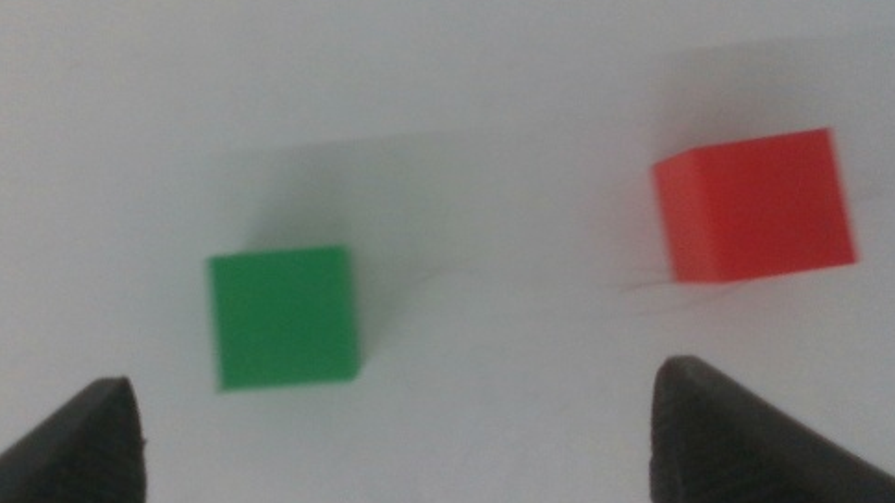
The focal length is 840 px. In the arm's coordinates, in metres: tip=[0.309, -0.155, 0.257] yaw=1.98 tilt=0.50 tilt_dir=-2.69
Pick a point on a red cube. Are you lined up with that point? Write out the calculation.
Red cube: at (753, 204)
Spot straight below the gripper: (414, 351)
Error right in the image ~ 0.115 m
Error up in the image ~ 0.046 m
Image right, in the arm's axes = (cos(yaw), sin(yaw)) = (cos(1.98), sin(1.98)) = (-0.398, 0.917)
Image up, in the arm's axes = (-sin(yaw), cos(yaw)) = (-0.917, -0.398)
Move = error right * image right + error up * image up = 0.115 * (-0.398, 0.917) + 0.046 * (-0.917, -0.398) = (-0.088, 0.087) m
New position = tip + move = (0.309, -0.155) + (-0.088, 0.087) = (0.221, -0.068) m
Length of the move = sqrt((-0.088)**2 + 0.087**2) = 0.124 m
Lined up (within 0.02 m)? 0.124 >= 0.02, so no
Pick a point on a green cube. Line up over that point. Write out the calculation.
Green cube: at (283, 318)
Spot straight below the gripper: (414, 351)
Error right in the image ~ -0.045 m
Error up in the image ~ 0.015 m
Image right, in the arm's axes = (cos(yaw), sin(yaw)) = (cos(1.98), sin(1.98)) = (-0.398, 0.917)
Image up, in the arm's axes = (-sin(yaw), cos(yaw)) = (-0.917, -0.398)
Move = error right * image right + error up * image up = -0.045 * (-0.398, 0.917) + 0.015 * (-0.917, -0.398) = (0.004, -0.047) m
New position = tip + move = (0.309, -0.155) + (0.004, -0.047) = (0.313, -0.202) m
Length of the move = sqrt(0.004**2 + (-0.047)**2) = 0.047 m
Lined up before the move (within 0.02 m)? 0.047 >= 0.02, so no
